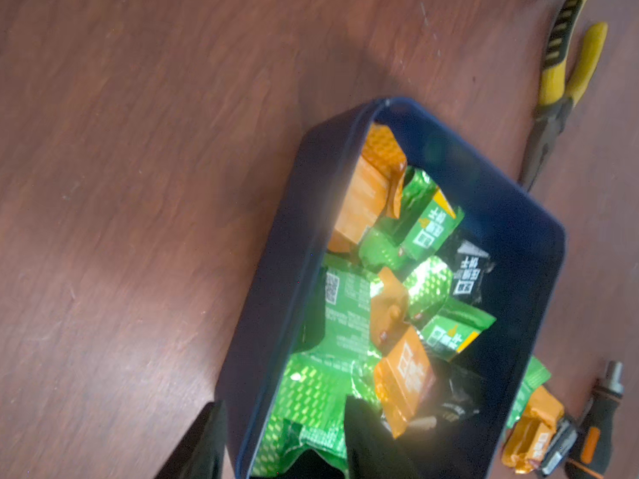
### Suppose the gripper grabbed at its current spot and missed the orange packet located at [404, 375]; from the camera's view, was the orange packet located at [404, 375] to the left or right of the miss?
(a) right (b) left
(a) right

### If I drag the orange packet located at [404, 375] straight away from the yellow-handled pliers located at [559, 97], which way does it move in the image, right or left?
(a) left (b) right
(a) left

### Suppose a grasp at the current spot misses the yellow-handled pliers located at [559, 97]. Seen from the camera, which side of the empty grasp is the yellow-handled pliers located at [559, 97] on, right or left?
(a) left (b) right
(b) right

